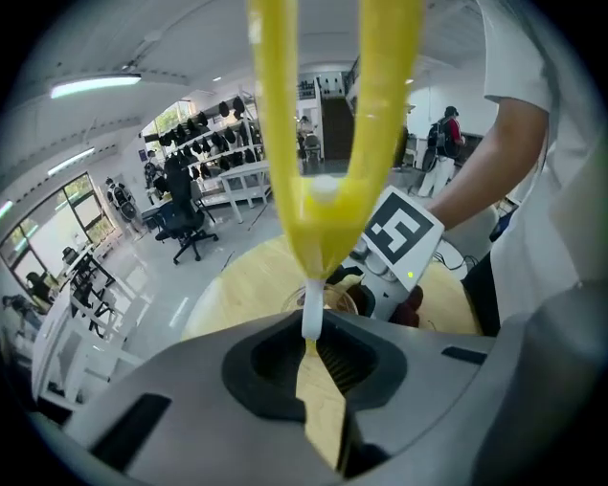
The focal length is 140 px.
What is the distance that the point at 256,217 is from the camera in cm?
213.1

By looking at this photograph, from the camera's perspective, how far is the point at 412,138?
2.53 metres

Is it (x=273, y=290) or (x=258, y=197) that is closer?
(x=273, y=290)

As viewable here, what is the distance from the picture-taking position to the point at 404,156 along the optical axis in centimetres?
276.6

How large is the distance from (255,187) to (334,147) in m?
3.21

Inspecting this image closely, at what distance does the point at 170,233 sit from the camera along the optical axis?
125.3cm

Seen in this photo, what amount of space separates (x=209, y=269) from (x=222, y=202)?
179.6 cm

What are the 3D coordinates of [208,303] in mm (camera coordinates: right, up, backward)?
(-206, -132, -266)

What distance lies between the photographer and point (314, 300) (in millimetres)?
85

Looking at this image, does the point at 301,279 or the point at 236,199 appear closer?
the point at 301,279

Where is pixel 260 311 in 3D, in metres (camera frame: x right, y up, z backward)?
(-0.080, -0.128, -0.250)

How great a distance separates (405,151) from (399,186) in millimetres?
1180

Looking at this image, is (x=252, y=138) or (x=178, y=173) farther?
(x=252, y=138)

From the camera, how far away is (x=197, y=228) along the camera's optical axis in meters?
1.48

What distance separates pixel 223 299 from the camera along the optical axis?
0.895 ft

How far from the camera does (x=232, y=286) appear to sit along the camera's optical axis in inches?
11.74

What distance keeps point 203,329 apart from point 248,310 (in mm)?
100
